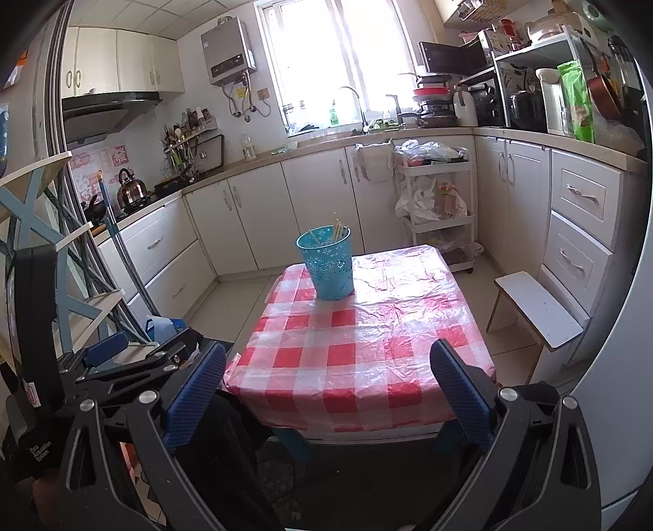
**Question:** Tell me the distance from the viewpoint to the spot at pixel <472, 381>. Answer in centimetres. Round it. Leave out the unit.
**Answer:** 8

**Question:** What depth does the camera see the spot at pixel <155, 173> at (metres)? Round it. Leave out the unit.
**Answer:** 1.71

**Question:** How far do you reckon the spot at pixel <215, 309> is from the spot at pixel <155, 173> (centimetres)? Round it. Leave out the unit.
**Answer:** 138

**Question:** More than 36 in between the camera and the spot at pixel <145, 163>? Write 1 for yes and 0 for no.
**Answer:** 1

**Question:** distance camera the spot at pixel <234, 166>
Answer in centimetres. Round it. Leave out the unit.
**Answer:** 171

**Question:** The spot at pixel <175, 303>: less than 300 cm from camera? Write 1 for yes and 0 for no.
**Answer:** 1

